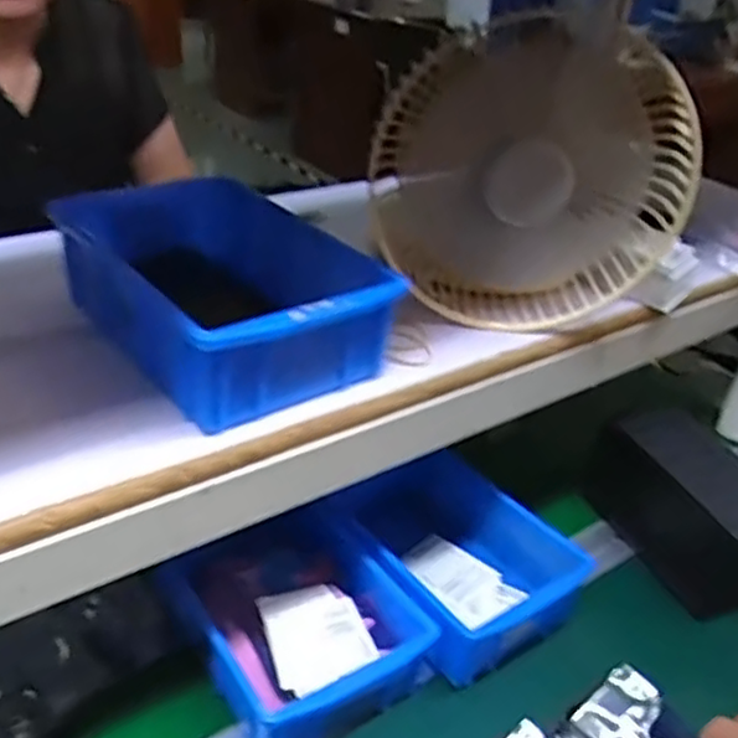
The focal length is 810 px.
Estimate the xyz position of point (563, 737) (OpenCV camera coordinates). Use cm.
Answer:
(13.0, 24.5, 53.7)

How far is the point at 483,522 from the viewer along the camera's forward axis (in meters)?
0.664

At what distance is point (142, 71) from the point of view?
1046 millimetres

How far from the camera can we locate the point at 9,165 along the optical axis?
0.936 m

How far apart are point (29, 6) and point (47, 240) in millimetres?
495

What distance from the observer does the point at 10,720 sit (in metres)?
0.474

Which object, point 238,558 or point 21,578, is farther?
point 238,558

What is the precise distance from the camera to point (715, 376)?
0.868 metres

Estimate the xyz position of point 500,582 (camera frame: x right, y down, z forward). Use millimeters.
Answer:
(106, 171, 647)

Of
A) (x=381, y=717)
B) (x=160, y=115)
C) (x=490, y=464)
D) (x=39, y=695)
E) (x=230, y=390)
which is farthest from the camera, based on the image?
(x=160, y=115)

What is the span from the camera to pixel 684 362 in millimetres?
883

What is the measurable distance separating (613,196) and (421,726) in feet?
1.240

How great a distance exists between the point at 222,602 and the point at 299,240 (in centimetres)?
27.1

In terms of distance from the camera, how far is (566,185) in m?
0.506

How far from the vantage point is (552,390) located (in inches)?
24.22

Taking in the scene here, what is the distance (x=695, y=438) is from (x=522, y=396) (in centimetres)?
18.1

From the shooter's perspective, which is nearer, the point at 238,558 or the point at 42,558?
the point at 42,558

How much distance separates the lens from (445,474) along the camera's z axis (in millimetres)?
672

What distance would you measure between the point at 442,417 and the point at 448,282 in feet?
0.435

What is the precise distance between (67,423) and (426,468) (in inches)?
11.63

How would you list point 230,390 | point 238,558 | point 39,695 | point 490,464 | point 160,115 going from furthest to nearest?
point 160,115
point 490,464
point 238,558
point 39,695
point 230,390

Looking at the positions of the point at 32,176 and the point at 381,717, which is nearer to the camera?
the point at 381,717

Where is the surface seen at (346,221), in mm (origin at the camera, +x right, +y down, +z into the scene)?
(-18, -119, 653)
